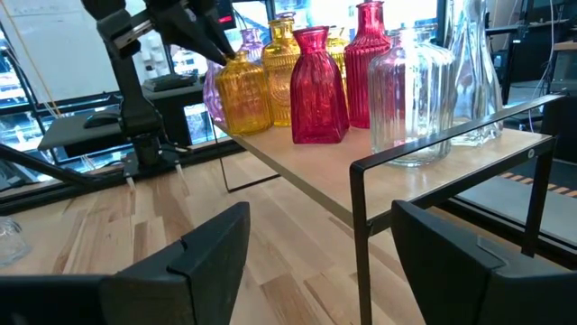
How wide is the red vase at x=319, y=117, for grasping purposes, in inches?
2.1 inches
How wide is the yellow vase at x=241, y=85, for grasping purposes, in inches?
2.2 inches
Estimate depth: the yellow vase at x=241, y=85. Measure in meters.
0.344 meters
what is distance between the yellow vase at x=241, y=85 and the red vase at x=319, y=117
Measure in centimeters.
11.2 centimeters
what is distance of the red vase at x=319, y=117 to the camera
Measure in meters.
0.293 meters
